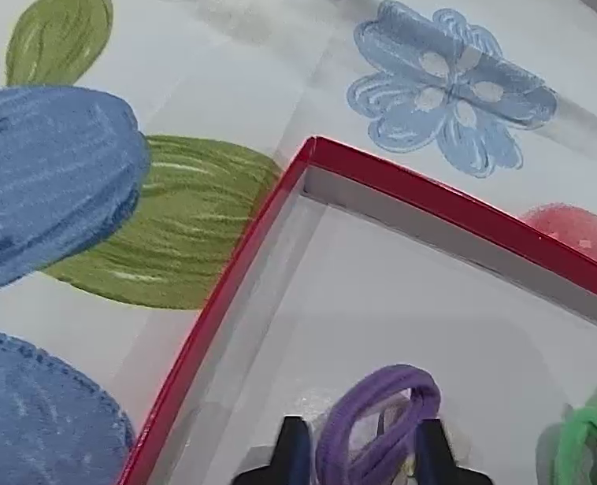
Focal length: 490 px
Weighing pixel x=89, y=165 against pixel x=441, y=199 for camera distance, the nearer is pixel x=89, y=165.
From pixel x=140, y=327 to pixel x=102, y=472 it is 4 cm.
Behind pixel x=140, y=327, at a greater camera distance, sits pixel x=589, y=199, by 8 cm.
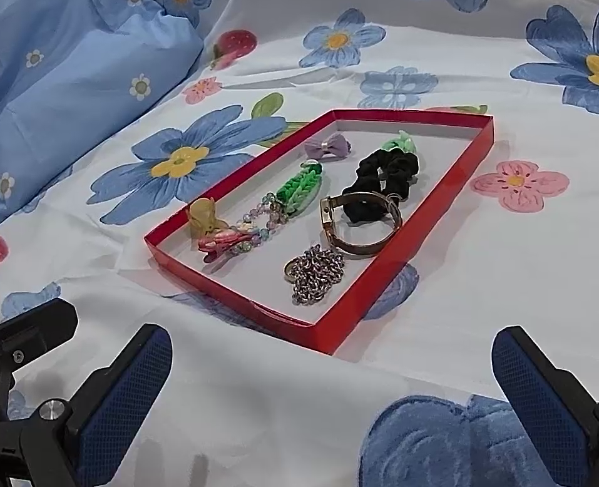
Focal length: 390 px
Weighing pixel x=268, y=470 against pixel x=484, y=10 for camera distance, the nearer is pixel x=268, y=470.
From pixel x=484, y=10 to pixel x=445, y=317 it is 49 cm.
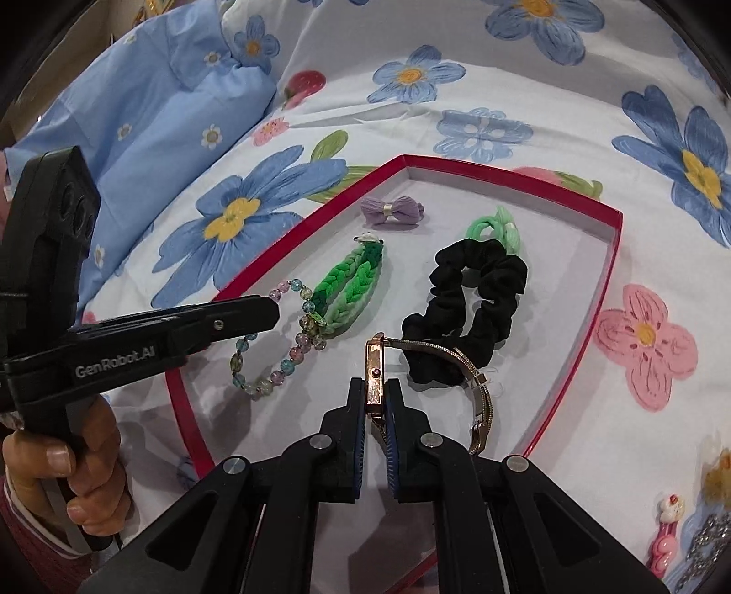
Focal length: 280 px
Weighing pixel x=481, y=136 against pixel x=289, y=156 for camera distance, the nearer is pixel x=481, y=136.
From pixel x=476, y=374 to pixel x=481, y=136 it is 27 cm.
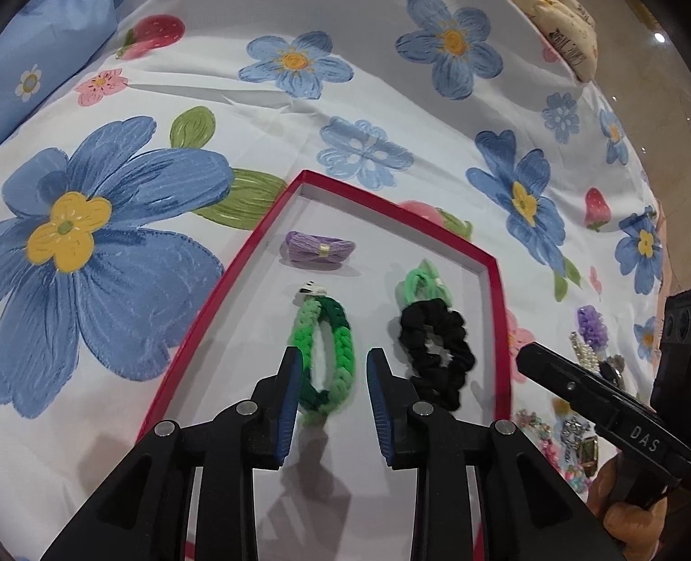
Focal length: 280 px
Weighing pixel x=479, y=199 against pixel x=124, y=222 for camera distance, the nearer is pixel x=124, y=222.
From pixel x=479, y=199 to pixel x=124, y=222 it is 40 cm.
